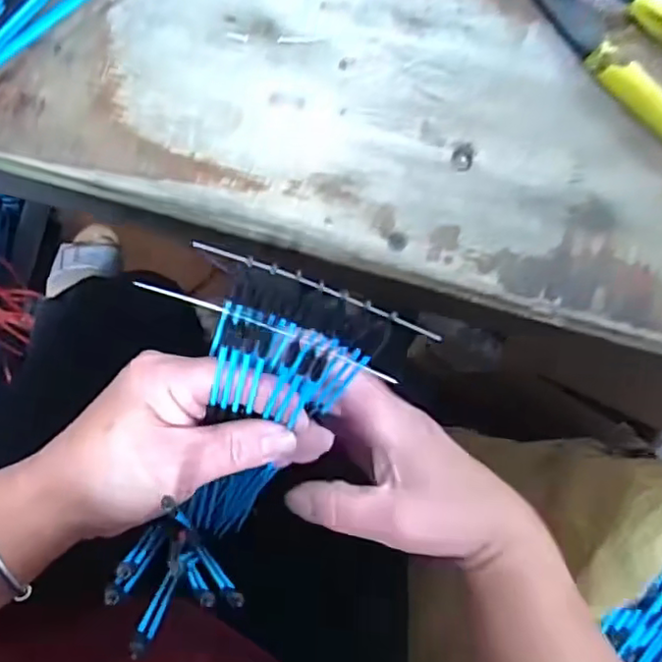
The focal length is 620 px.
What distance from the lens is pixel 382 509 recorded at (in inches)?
10.99

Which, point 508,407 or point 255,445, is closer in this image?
point 255,445

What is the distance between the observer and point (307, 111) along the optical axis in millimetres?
297

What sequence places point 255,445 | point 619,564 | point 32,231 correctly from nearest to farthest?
point 255,445 → point 619,564 → point 32,231

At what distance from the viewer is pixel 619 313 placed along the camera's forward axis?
1.024 feet

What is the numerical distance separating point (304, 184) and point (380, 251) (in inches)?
1.78

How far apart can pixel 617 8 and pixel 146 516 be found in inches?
12.48

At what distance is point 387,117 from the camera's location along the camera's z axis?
304mm

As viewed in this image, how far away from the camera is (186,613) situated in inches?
13.28

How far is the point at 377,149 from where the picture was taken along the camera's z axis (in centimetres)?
30.1

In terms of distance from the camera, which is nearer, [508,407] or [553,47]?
[553,47]

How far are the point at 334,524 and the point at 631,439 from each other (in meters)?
0.781

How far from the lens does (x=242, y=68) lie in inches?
11.50

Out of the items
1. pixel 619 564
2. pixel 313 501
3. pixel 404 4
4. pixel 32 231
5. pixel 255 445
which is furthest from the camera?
pixel 32 231

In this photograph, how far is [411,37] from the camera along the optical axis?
0.316 metres

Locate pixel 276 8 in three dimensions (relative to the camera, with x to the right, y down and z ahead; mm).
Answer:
(-27, -143, 301)

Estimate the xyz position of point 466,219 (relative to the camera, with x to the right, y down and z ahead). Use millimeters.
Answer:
(58, -48, 304)

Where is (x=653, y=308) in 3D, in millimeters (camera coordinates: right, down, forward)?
(145, -7, 318)

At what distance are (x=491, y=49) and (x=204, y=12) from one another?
5.23 inches

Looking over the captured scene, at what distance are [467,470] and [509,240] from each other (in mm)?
107

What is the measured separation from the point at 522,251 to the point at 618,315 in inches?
2.09

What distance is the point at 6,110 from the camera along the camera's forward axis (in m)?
0.261

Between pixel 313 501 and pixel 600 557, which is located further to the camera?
pixel 600 557
